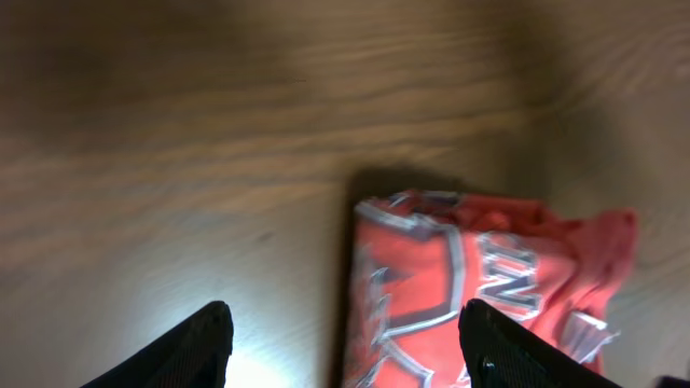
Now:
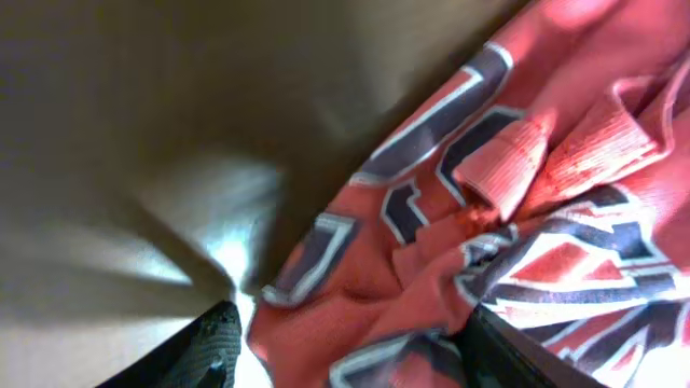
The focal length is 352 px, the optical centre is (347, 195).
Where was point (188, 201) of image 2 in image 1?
[303, 300]
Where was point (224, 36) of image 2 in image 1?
[323, 245]
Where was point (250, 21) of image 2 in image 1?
[331, 240]
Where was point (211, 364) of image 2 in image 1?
on the gripper
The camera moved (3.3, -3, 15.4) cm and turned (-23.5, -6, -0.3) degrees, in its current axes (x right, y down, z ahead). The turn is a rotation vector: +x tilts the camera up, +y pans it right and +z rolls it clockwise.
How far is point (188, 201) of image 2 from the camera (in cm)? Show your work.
In image 1: (303, 300)
Lens distortion: small
Without the rotation = (303, 300) rotated by (23.5, 6, 0.3) degrees = (341, 152)
Parallax in x = 341 - 188 = 153 px
Pixels from centre = 341 - 347 = -6 px
Depth = (focal length * move right - pixels from centre * move ahead) / parallax = (352 * 3.3 - (-6) * 15.4) / 153 = (1161.6 - (-92.4)) / 153 = 1254 / 153 = 8.2 cm
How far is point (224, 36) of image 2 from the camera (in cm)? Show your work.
In image 1: (323, 245)
Lens distortion: small
Without the rotation = (323, 245) rotated by (23.5, 6, 0.3) degrees = (360, 98)
Parallax in x = 360 - 224 = 136 px
Pixels from centre = 360 - 347 = 13 px
Depth = (focal length * move right - pixels from centre * move ahead) / parallax = (352 * 3.3 - 13 * 15.4) / 136 = (1161.6 - 200.2) / 136 = 961.4 / 136 = 7.1 cm
